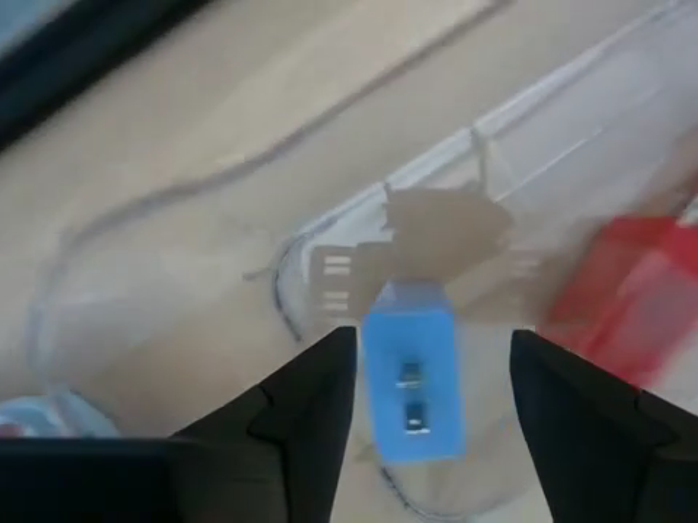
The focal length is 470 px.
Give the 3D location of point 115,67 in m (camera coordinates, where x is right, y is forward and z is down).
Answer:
(-0.094, 0.198, -0.079)

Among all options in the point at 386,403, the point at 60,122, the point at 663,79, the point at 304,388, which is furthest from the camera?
the point at 60,122

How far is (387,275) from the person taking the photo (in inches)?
7.53

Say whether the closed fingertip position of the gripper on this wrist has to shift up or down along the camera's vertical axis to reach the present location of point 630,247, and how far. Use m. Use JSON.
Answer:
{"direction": "up", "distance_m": 0.025}

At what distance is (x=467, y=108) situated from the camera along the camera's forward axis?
180 mm

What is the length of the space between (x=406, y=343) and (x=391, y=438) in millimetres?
29

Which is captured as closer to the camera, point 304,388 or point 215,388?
point 304,388

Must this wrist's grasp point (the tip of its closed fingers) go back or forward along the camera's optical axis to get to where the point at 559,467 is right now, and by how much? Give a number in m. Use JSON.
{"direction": "back", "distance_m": 0.030}

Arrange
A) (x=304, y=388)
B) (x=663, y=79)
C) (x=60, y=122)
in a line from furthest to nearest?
(x=60, y=122)
(x=663, y=79)
(x=304, y=388)

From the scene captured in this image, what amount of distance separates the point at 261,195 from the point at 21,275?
0.368ft

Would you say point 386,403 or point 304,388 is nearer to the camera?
point 304,388

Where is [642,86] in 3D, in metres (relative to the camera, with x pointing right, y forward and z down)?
(0.112, 0.170, -0.067)

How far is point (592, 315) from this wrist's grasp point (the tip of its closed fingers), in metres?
0.067

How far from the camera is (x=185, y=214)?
0.201 meters

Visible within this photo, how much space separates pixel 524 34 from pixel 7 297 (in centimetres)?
24.1

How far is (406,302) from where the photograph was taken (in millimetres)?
148

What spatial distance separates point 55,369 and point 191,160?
0.364ft

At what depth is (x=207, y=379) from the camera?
20.7 centimetres

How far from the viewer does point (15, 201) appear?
0.211 m

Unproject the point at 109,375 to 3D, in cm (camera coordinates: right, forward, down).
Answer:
(-10.4, 21.3, 5.0)

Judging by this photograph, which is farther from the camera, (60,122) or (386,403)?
(60,122)

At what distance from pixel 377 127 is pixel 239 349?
10.8cm

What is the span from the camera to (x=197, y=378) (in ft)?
0.680

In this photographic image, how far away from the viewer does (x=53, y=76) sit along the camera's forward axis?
196 mm

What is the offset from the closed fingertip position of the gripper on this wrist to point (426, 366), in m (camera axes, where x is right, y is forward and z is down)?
(0.003, 0.023, 0.010)

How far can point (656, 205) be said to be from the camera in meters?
0.173

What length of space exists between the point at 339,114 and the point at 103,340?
14.0cm
